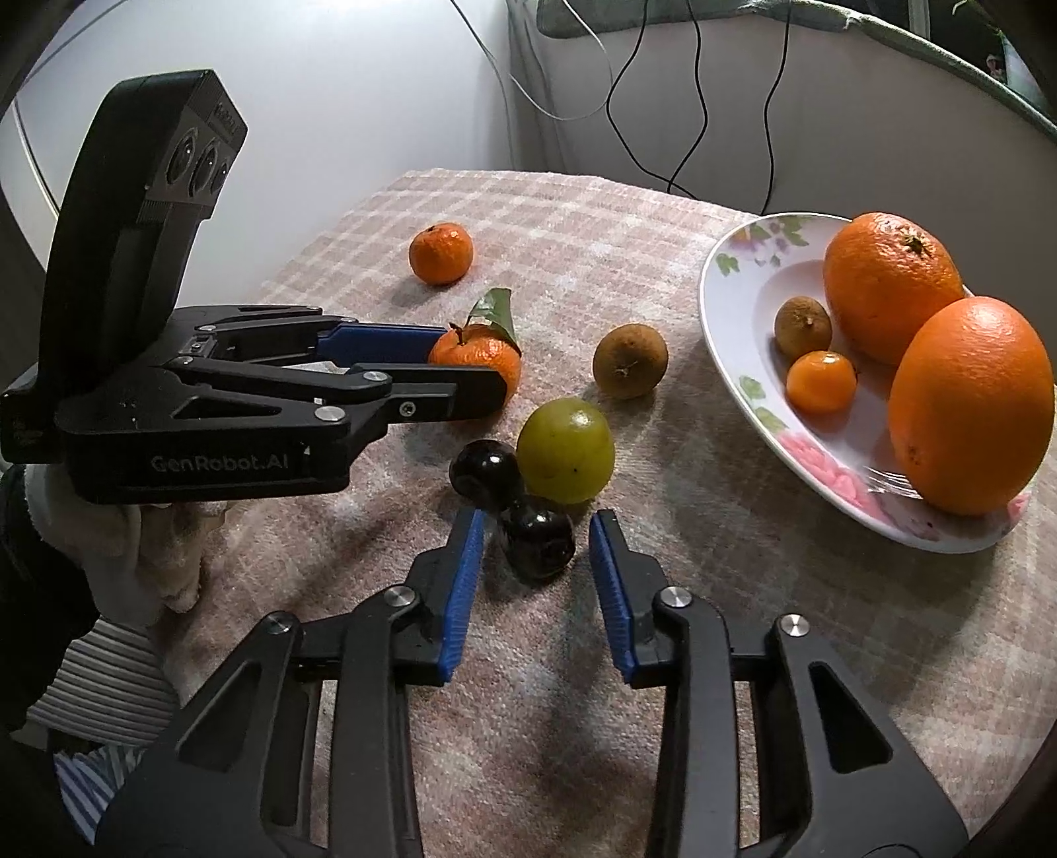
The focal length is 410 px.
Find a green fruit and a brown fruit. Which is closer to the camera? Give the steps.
Green fruit: pixel (567, 454), depth ≈ 12.2 cm
Brown fruit: pixel (629, 364), depth ≈ 14.3 cm
Compare the depths: 12.2 < 14.3
Closer to the camera: green fruit
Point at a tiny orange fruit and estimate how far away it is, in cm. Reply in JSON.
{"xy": [820, 383], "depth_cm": 11.5}
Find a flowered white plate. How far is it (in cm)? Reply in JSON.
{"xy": [765, 263], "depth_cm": 15.7}
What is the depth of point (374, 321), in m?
0.229
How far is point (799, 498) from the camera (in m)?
0.119
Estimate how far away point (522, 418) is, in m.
0.164
